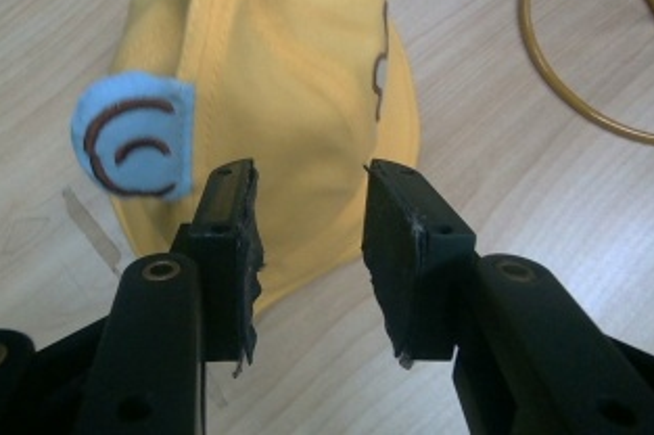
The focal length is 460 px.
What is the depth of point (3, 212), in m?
0.266
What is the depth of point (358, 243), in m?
0.237
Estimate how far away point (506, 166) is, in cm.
25.3
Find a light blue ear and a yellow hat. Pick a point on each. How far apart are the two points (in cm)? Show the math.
Light blue ear: at (132, 116), depth: about 13.6 cm
Yellow hat: at (258, 24), depth: about 15.0 cm
Difference across the image: about 4.9 cm
Depth difference = 15.0 - 13.6 = 1.4 cm
Straight-line distance = sqrt(difference across the image^2 + depth difference^2) = sqrt(4.9^2 + 1.4^2) = 5.1 cm
